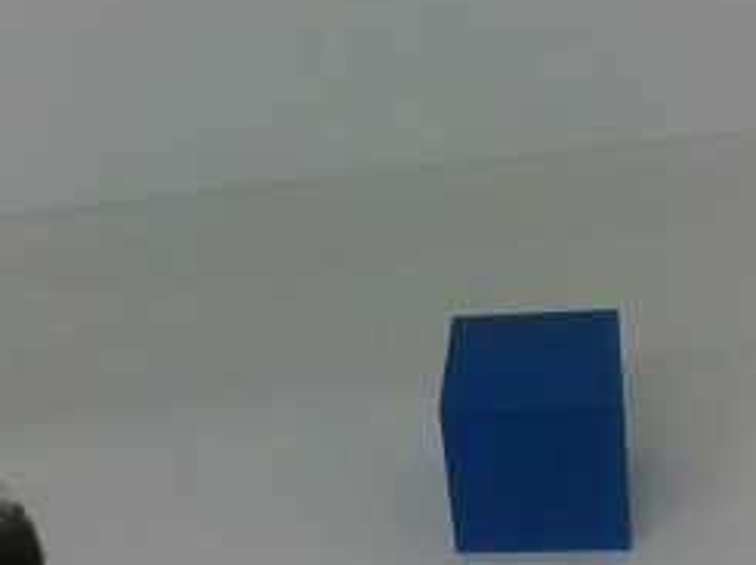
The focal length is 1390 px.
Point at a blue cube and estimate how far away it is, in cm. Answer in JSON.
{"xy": [535, 427], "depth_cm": 37.0}
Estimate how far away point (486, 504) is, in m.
0.38
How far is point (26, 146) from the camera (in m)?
0.63
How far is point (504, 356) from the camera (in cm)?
39.1
